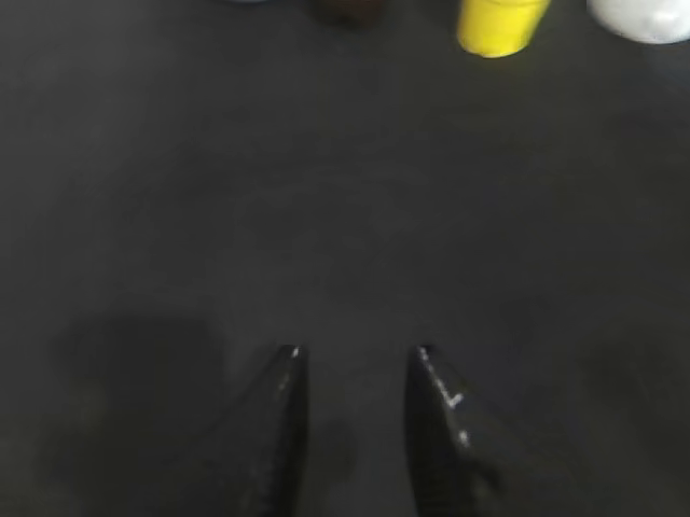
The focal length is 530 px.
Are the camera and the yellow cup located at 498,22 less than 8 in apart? No
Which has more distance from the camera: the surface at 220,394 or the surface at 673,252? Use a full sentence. In terms of distance to the camera, between the surface at 673,252 and the surface at 220,394 the larger belongs to the surface at 673,252.
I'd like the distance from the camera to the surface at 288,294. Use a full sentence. The range from the camera to the surface at 288,294 is 11.9 in.
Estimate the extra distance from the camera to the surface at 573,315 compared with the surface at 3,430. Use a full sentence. Subtracting the depth of the surface at 3,430 from that of the surface at 573,315 gives 1.6 in.
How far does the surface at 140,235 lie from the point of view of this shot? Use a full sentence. The surface at 140,235 lies at roughly 12.5 in from the camera.
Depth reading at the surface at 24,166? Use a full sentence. Seen from the camera, the surface at 24,166 lies at a depth of 13.3 in.
